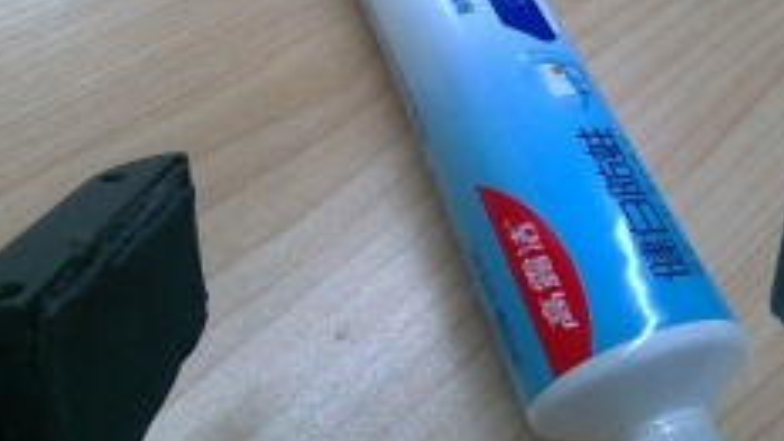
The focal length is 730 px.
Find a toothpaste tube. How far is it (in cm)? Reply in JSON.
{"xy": [620, 334], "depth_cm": 10.8}
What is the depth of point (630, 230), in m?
0.12
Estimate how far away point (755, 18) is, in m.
0.21
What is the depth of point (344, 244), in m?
0.15
